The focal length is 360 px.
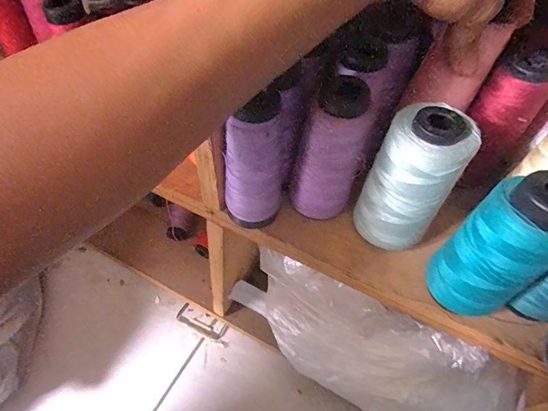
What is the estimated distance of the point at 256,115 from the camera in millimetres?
222

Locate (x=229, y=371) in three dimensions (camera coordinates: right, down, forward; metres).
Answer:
(-0.071, 0.262, 0.572)

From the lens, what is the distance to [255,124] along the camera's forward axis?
227mm

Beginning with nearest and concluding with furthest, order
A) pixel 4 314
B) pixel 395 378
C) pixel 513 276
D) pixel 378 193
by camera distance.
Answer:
pixel 513 276 < pixel 378 193 < pixel 395 378 < pixel 4 314

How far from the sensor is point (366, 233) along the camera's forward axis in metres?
0.30

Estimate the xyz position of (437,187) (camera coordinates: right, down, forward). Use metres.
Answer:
(0.100, -0.011, 0.233)

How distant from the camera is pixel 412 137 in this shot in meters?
0.22

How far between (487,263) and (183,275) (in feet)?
1.61

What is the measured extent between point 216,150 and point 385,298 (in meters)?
0.17

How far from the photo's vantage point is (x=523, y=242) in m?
0.20

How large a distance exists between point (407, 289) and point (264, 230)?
12.1cm

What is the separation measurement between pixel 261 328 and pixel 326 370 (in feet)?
0.61

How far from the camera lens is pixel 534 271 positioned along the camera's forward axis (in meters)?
0.21

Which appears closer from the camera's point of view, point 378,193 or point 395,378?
point 378,193

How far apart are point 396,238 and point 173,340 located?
1.474 feet

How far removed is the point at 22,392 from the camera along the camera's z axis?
21.15 inches

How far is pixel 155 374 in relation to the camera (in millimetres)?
561

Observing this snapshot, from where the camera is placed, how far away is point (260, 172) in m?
0.26

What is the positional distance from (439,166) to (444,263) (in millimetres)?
70

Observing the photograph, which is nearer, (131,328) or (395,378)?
(395,378)

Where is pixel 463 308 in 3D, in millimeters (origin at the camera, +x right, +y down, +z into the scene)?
(128, 70, 259)

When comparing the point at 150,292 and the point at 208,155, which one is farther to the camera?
the point at 150,292

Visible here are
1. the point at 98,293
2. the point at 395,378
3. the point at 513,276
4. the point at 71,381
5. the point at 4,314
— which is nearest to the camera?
the point at 513,276
